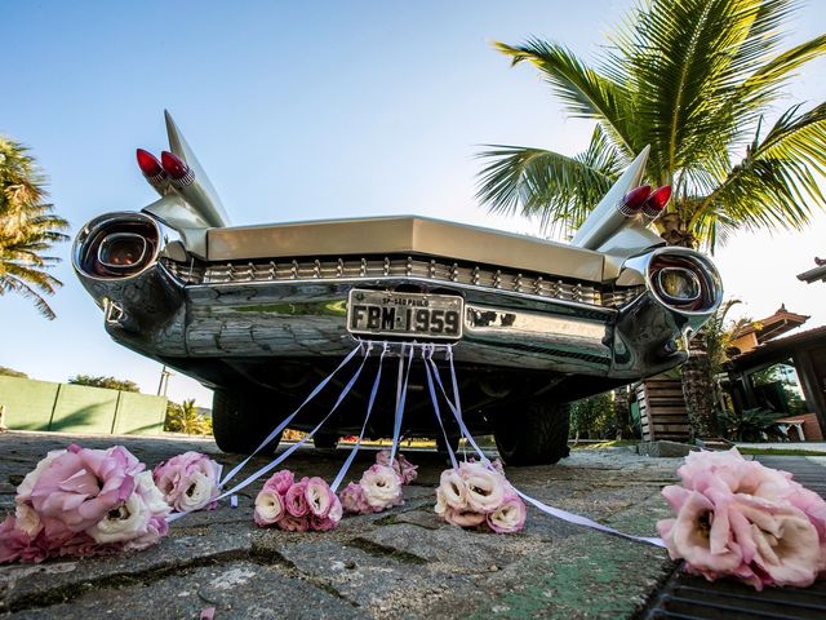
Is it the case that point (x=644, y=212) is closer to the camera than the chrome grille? no
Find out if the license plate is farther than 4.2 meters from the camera no
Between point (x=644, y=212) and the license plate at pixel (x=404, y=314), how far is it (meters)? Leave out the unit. 1.06
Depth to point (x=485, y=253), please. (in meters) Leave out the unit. 1.87
